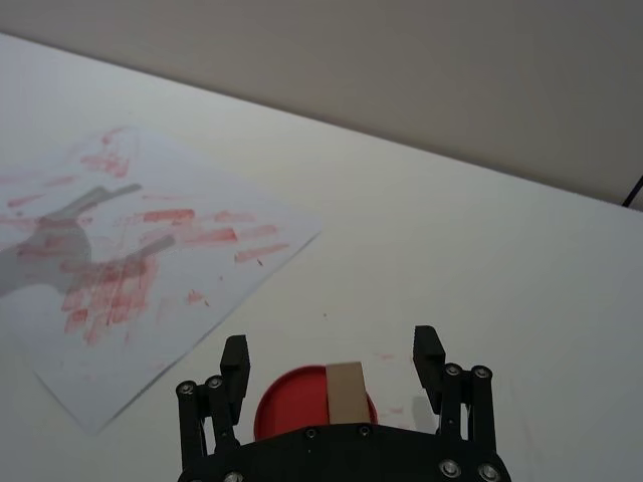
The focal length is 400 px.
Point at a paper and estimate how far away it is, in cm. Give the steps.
Location: (133, 243)
Opposite edges: (16, 332), (207, 160)
Apparent size = √((207 - 16)² + (332 - 160)²) = 257 px
Real size ≈ 20.5 cm
Depth = focal length · real size / apparent size = 400 · 20.5 / 257 = 31.9 cm
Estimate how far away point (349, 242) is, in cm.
30.9
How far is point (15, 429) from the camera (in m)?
0.20
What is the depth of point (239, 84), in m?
0.48
